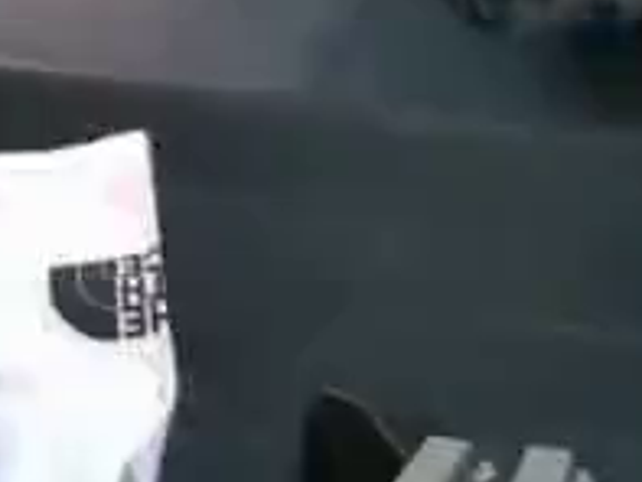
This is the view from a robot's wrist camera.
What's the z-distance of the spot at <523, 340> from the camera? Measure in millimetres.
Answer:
245 millimetres.
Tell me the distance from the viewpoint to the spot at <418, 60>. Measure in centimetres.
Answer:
183.6 centimetres.
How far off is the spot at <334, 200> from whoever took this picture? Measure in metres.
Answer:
0.271 metres.
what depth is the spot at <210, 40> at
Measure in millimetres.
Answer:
1827 millimetres.
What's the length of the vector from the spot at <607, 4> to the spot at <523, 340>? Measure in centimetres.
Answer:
187.7 centimetres.
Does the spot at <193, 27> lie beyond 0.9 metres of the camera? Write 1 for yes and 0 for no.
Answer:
1
